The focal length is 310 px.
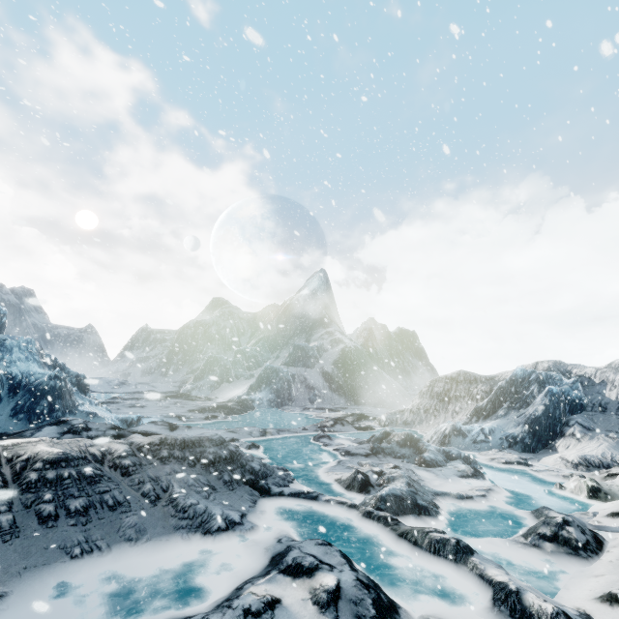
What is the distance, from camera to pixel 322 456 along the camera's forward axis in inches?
612

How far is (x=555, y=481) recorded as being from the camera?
40.7ft

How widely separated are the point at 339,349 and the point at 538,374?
36.2 meters

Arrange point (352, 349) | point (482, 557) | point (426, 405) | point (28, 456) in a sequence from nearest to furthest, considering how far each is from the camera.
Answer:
point (482, 557)
point (28, 456)
point (426, 405)
point (352, 349)

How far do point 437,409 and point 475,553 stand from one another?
22.6 meters

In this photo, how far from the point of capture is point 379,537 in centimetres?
715

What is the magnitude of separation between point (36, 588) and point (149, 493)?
2703 mm

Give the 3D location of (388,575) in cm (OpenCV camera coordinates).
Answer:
(152, 514, 597)

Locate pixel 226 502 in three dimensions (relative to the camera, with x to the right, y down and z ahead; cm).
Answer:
(-212, 494, 793)

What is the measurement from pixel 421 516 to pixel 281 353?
56843mm

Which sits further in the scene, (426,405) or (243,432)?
(426,405)

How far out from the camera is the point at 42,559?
5.36 metres

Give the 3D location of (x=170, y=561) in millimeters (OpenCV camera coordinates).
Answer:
(-2631, 4776, 5867)

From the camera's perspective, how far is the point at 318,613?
13.9 feet

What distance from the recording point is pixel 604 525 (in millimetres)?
7887

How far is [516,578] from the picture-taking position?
18.2ft

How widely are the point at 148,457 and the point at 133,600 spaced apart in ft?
13.9

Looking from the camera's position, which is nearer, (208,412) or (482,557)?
(482,557)

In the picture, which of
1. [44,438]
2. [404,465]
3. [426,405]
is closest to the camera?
[44,438]

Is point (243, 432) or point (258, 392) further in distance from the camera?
point (258, 392)

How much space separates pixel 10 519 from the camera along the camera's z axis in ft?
19.0

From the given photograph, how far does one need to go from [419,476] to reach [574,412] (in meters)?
13.3

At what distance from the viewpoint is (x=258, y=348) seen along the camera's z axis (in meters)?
64.9
